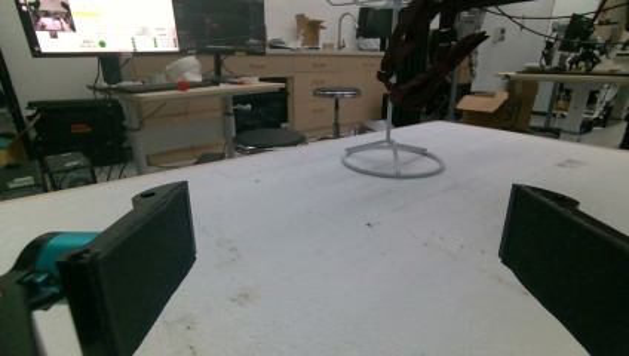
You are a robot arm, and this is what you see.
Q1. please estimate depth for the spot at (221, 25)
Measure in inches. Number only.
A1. 56.9

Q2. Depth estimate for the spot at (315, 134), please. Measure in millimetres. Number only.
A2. 2612

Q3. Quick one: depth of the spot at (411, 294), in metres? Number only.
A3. 0.203

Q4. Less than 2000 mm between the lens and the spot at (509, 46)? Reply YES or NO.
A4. NO

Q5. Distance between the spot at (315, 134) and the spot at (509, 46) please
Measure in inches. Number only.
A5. 93.5

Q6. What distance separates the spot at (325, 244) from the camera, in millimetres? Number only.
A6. 263

